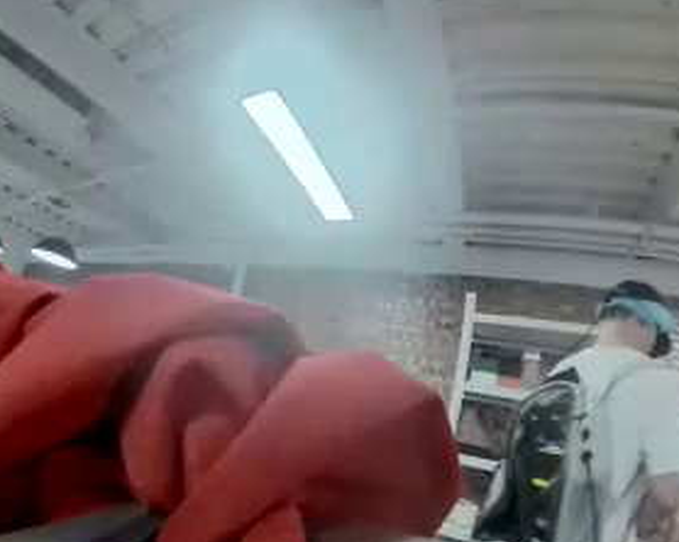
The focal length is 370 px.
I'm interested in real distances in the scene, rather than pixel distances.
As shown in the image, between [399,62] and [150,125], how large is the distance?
1.669 m

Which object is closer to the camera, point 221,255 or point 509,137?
point 509,137

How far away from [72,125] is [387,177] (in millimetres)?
2433

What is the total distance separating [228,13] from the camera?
5.731 feet

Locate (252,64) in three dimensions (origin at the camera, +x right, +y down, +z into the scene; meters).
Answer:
(-0.452, -1.262, 2.085)

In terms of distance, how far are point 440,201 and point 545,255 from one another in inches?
39.92

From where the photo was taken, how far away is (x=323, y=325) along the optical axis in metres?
3.363

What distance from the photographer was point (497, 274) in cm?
301.2

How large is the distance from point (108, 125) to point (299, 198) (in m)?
1.819

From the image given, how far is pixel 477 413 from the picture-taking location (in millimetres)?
2638

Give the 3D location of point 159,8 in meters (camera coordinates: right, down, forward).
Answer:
(-0.869, -1.502, 1.677)

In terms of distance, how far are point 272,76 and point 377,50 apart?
0.652 meters

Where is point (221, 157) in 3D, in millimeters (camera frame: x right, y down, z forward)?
(-965, -997, 3015)

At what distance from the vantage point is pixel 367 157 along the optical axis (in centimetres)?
282.2

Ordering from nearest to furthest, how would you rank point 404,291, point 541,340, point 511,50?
1. point 511,50
2. point 541,340
3. point 404,291

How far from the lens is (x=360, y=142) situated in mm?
2682

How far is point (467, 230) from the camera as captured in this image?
2.877 m

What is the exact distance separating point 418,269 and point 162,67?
246.5 centimetres

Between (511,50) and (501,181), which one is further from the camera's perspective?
(501,181)

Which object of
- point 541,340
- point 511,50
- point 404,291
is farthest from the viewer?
point 404,291

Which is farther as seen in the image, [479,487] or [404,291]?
[404,291]

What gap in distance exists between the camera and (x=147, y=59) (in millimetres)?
2014

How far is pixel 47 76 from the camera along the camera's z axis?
5.896ft
